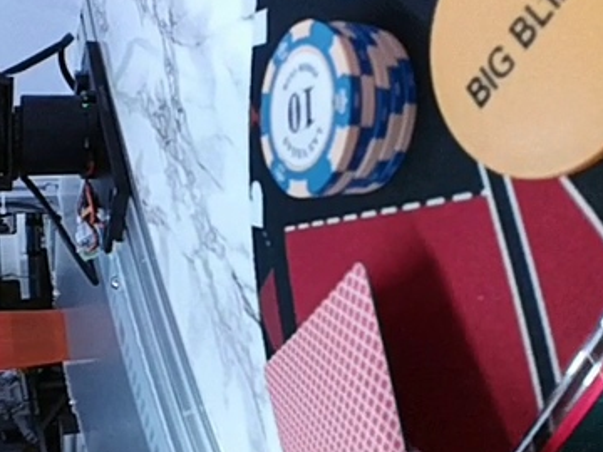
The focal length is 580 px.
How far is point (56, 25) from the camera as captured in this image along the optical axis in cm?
57.1

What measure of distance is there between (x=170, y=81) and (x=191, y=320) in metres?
0.116

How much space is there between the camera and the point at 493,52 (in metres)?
0.094

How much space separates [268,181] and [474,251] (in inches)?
3.36

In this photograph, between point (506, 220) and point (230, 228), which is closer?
point (506, 220)

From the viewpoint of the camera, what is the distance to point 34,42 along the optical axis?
576 millimetres

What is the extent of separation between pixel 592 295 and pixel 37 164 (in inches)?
15.69

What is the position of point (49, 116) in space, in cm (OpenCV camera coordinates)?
(-18.5, -8.0, 39.1)

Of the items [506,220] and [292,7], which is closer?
[506,220]

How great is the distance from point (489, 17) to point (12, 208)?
70.6cm

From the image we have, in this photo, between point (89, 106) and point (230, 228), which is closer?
point (230, 228)

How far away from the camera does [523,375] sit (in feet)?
0.314

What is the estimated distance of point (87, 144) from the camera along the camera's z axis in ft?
1.335

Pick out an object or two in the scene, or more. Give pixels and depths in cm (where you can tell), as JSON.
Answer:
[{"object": "single face-down card", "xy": [345, 442]}, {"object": "orange BIG BLIND disc", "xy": [550, 35], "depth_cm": 8.3}]

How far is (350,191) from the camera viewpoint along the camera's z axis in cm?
13.1

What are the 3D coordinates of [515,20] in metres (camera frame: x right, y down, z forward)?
(0.036, -0.035, 0.089)

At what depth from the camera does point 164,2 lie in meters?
0.286

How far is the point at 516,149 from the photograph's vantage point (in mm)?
92
